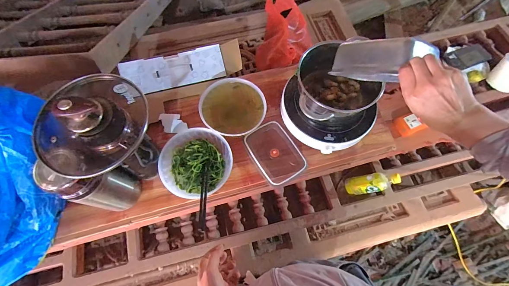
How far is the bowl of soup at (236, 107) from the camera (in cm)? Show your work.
Edges: (198, 107), (266, 107)
Actual size ≈ 20.2 cm
Size in the image = 266 - 198 = 68 px
Focal length ≈ 250 px
Distance from the camera = focal length * actual size / size in the image = 250 * 20.2 / 68 = 74.3 cm
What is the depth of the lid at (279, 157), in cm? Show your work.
Edges: (257, 128), (292, 179)
Actual size ≈ 17.6 cm
Size in the image = sqrt((292 - 257)^2 + (179 - 128)^2) = 62 px
Distance from the camera = focal length * actual size / size in the image = 250 * 17.6 / 62 = 71.0 cm
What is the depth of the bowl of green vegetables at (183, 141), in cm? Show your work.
Edges: (157, 163), (233, 163)
Actual size ≈ 20.0 cm
Size in the image = 233 - 157 = 76 px
Distance from the camera = focal length * actual size / size in the image = 250 * 20.0 / 76 = 65.8 cm
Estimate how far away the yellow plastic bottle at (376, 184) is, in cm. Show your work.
Edges: (344, 187), (401, 178)
Actual size ≈ 19.7 cm
Size in the image = sqrt((401 - 344)^2 + (187 - 178)^2) = 58 px
Distance from the camera = focal length * actual size / size in the image = 250 * 19.7 / 58 = 84.9 cm
